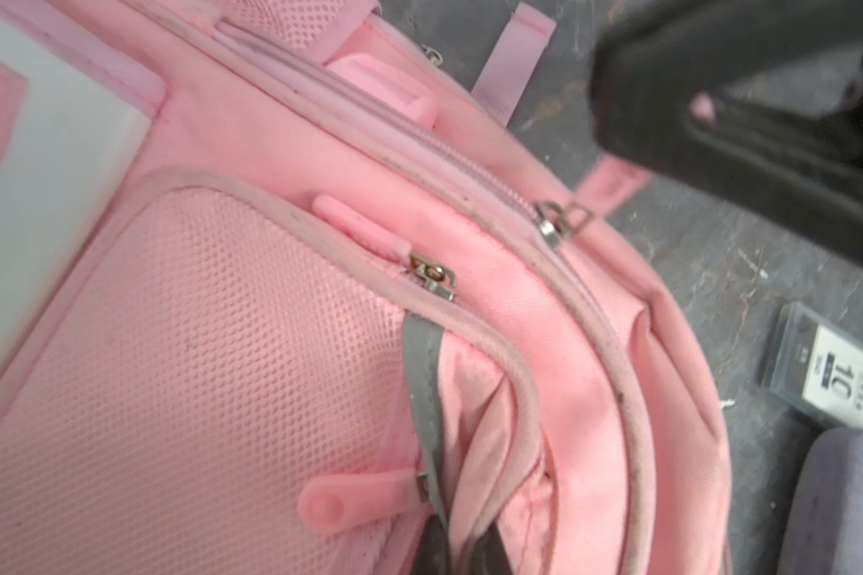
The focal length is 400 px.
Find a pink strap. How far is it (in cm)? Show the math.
Location: (525, 36)
Edge pixels: (492, 52), (532, 73)
Span in pixels = √((532 − 492)² + (73 − 52)²) = 45 px
Physical span ≈ 2.6 cm
Distance from the camera = focal length × physical span / span in pixels = 400 × 2.6 / 45 = 23.1 cm
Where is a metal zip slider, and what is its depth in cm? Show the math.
Location: (438, 279)
Edge pixels: (410, 265), (453, 287)
Span in pixels = √((453 − 410)² + (287 − 265)²) = 48 px
Physical span ≈ 1.2 cm
Distance from the camera = focal length × physical span / span in pixels = 400 × 1.2 / 48 = 10.0 cm
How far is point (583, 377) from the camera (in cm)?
10.2
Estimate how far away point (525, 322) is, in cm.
10.1
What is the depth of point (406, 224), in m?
0.106
